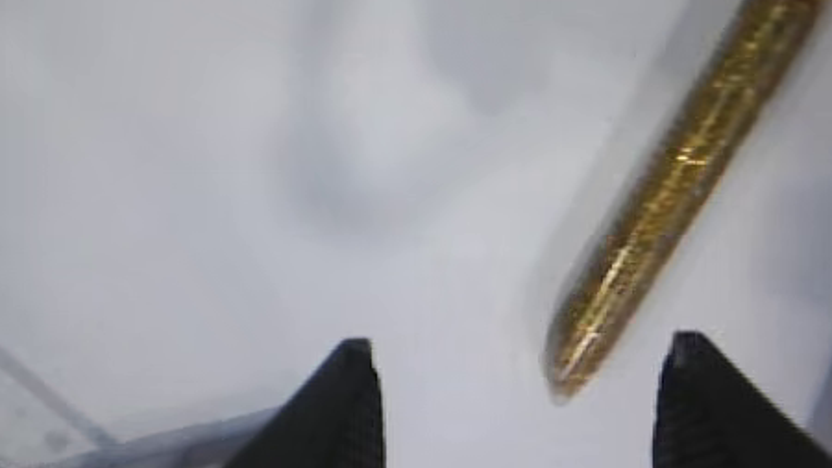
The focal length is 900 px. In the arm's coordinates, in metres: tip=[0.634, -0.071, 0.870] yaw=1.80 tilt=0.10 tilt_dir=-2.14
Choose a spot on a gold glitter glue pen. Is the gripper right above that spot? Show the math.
Gold glitter glue pen: pixel (725, 102)
Where the gripper would land: (529, 169)
Gap right in the image ≈ 0.037 m
Gap up in the image ≈ 0.018 m
Image right, in the arm's axes = (cos(yaw), sin(yaw)) = (cos(1.80), sin(1.80)) = (-0.227, 0.974)
Image up, in the arm's axes = (-sin(yaw), cos(yaw)) = (-0.974, -0.227)
Move = gap right × image right + gap up × image up = 0.037 × (-0.227, 0.974) + 0.018 × (-0.974, -0.227) = (-0.026, 0.032) m
New position = tip + move = (0.634, -0.071) + (-0.026, 0.032) = (0.608, -0.039) m
Distance to move = √((-0.026)² + 0.032²) = 0.041 m
Lined up (within 0.02 m)? 0.041 ≥ 0.02, so no
